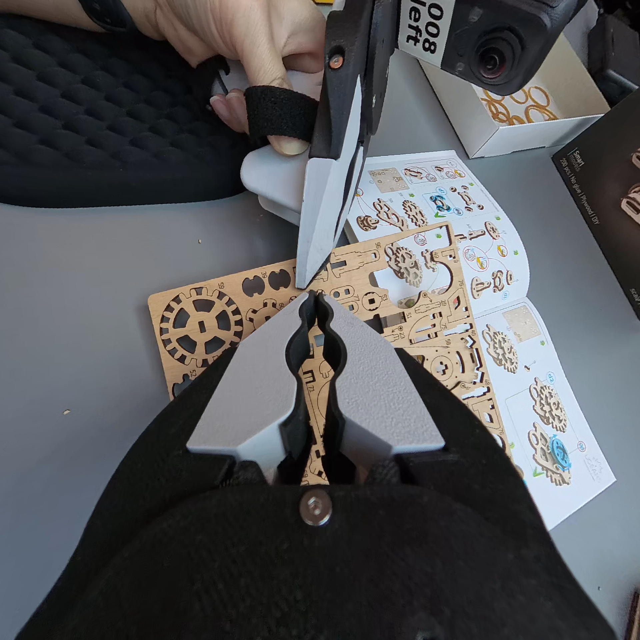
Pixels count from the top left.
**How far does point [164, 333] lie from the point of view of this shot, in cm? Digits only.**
15.1

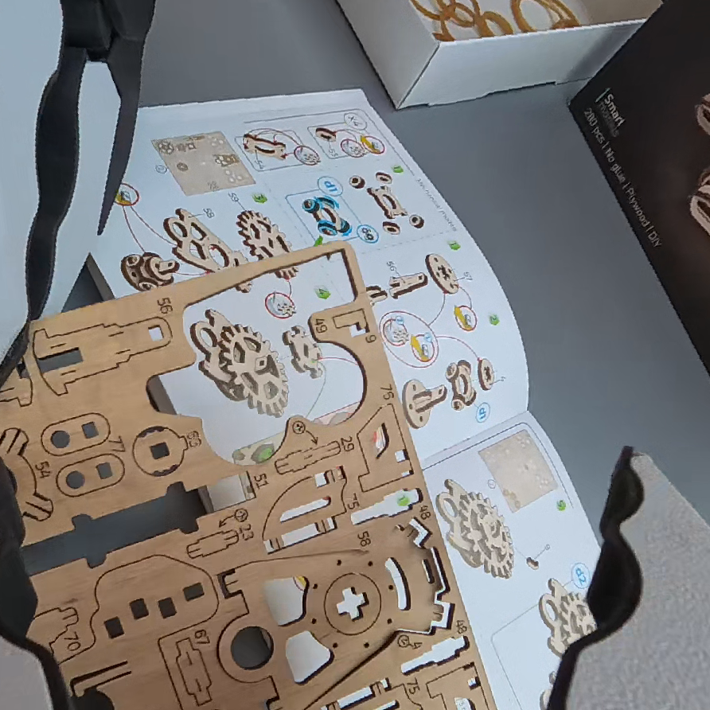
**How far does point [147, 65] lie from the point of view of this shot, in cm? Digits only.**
25.2

